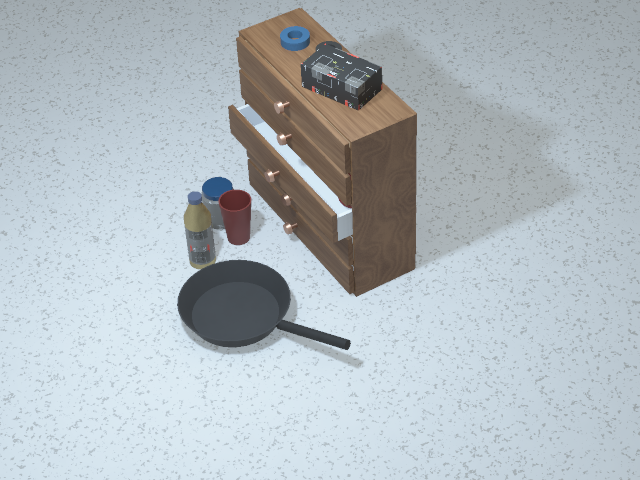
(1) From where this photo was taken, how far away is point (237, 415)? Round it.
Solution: Roughly 3.0 m.
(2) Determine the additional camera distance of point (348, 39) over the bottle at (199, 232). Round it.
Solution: By about 0.7 m.
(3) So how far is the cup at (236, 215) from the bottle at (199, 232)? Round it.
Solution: The distance is about 0.1 m.
